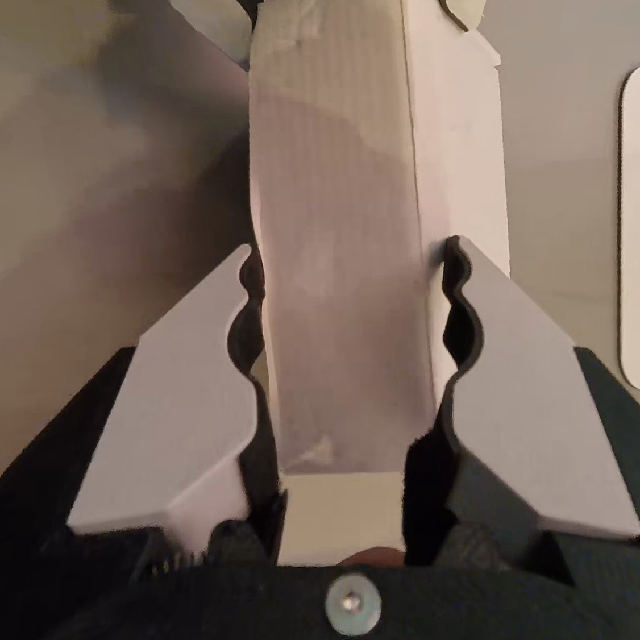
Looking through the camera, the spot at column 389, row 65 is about 12.3cm away.
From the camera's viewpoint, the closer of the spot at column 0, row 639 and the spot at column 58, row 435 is the spot at column 0, row 639.
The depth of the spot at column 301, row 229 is 13.7cm.
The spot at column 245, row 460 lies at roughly 7.3cm from the camera.
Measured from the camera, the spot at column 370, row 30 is 12.4cm away.
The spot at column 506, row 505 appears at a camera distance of 6.5cm.
